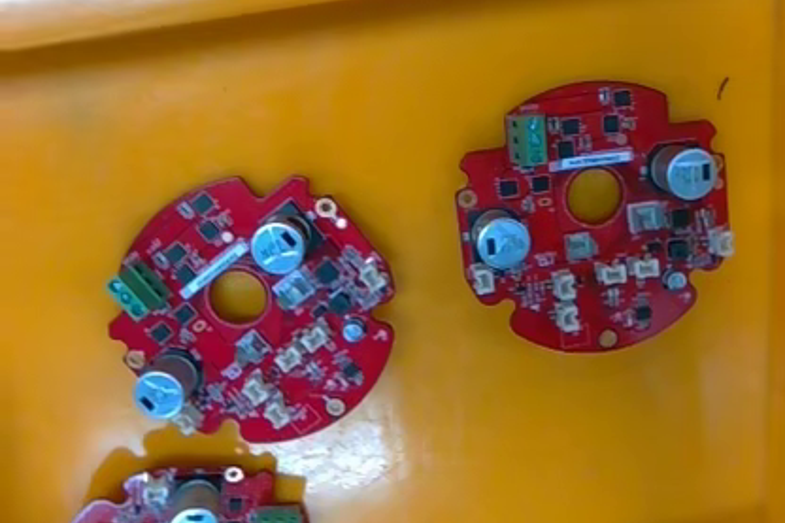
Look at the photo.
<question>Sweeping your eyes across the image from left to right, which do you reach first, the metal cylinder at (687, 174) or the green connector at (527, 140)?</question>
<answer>the green connector</answer>
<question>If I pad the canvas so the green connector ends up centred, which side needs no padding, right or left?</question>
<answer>left</answer>
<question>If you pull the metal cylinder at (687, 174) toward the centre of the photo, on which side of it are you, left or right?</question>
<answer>left</answer>
